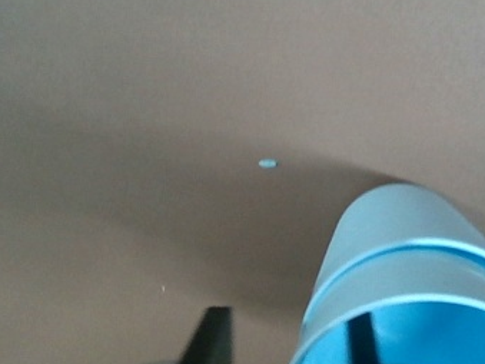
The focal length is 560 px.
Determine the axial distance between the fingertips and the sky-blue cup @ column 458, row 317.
4.5 cm

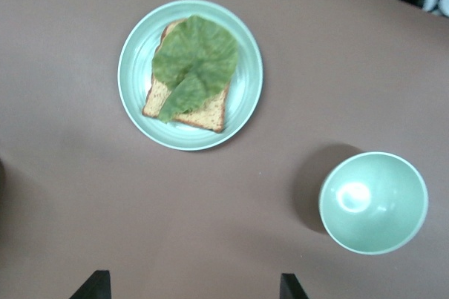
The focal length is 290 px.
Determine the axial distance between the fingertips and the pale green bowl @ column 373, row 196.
24.6 cm

